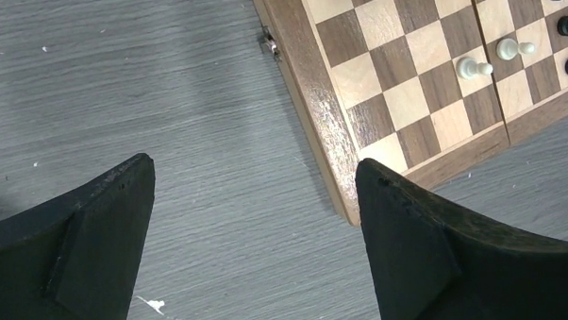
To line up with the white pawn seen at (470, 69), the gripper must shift right.
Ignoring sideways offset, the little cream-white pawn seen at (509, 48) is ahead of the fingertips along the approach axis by 147 millimeters.
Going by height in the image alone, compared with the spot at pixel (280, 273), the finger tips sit higher.
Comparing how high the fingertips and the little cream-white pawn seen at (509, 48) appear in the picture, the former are lower.
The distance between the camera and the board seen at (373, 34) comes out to 277 millimeters.
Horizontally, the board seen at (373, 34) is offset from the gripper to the right.
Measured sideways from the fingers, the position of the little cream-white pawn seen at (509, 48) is 186 millimeters right.
